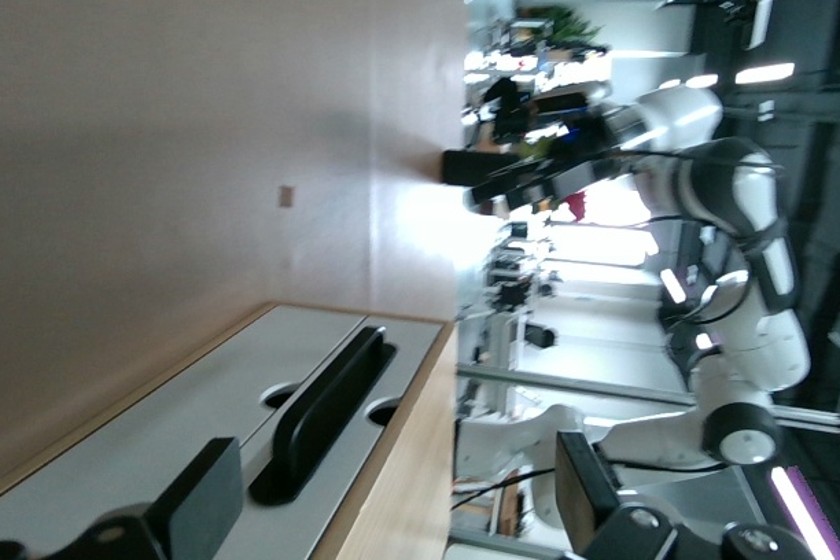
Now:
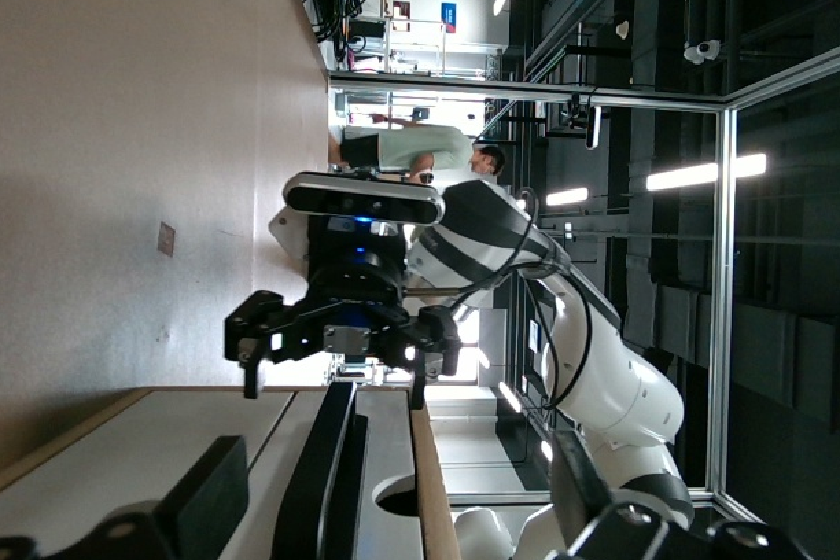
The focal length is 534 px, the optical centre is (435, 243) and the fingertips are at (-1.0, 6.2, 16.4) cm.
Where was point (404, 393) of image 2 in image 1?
[441, 325]
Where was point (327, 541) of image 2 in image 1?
[302, 442]
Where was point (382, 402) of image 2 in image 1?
[419, 332]
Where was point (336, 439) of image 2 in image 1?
[339, 372]
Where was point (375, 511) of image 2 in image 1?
[360, 420]
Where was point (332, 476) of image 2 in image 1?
[320, 400]
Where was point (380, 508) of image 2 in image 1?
[367, 418]
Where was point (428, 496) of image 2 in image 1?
[396, 417]
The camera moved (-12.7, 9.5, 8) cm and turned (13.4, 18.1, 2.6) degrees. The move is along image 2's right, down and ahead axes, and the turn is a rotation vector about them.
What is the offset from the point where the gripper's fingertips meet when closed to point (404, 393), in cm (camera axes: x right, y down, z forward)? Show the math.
Same point in image 1: (441, 325)
Lens distortion: small
Without the rotation = (441, 325) rotated by (-13.4, -18.1, -2.6) degrees = (268, 473)
Disparity in x = 268 - 404 = -136 px
Pixels from centre = 268 - 435 = -167 px
Depth = (focal length × move right - pixels from centre × move ahead) / disparity = (534 × (-12.7) - (-167) × 8) / (-136) = (-6781.8 - (-1336)) / (-136) = -5445.8 / (-136) = 40.0 cm
Right of the camera = (x - centre x) × depth / focal length = (404 - 435) × 40.0 / 534 = -2.3 cm
Down from the camera = (y - centre y) × depth / focal length = (393 - 243) × 40.0 / 534 = 11.2 cm
Offset = (right, down, depth) - fingertips = (-2.3, 11.2, 40.0) - (-1.0, 6.2, 16.4) = (-1.3, 5.0, 23.6) cm
Would the fingertips close on that exact spot? no
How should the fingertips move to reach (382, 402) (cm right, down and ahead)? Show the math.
Same point in image 1: (419, 332)
Lens distortion: small
Without the rotation = (419, 332) rotated by (-13.4, -18.1, -2.6) degrees = (242, 485)
Disparity in x = 242 - 382 = -140 px
Pixels from centre = 242 - 435 = -193 px
Depth = (focal length × move right - pixels from centre × move ahead) / disparity = (534 × (-12.7) - (-193) × 8) / (-140) = (-6781.8 - (-1544)) / (-140) = -5237.8 / (-140) = 37.4 cm
Right of the camera = (x - centre x) × depth / focal length = (382 - 435) × 37.4 / 534 = -3.7 cm
Down from the camera = (y - centre y) × depth / focal length = (402 - 243) × 37.4 / 534 = 11.1 cm
Offset = (right, down, depth) - fingertips = (-3.7, 11.1, 37.4) - (-1.0, 6.2, 16.4) = (-2.7, 4.9, 21.0) cm
Would the fingertips close on that exact spot? no
